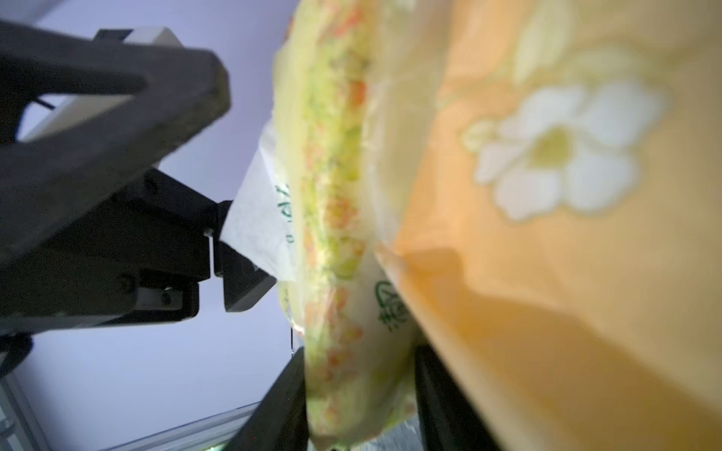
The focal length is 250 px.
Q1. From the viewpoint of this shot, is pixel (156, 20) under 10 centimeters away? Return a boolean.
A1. false

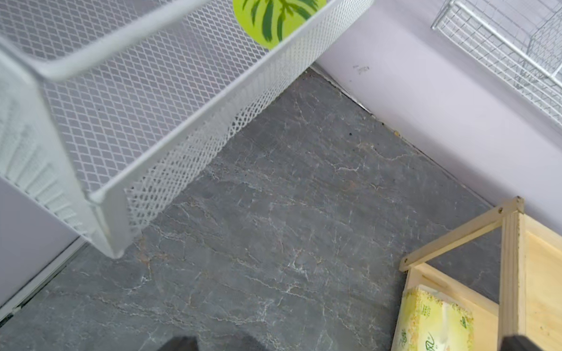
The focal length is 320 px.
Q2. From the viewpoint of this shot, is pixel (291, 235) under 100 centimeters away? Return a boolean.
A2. true

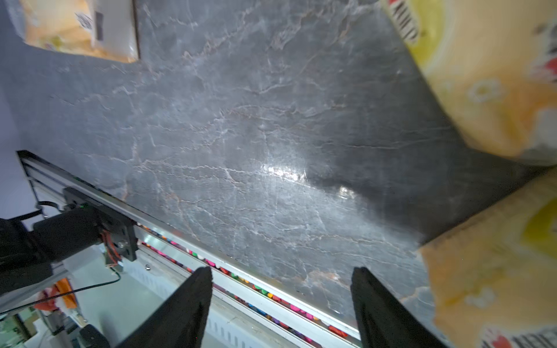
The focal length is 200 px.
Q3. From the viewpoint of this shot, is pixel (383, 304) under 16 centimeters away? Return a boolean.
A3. true

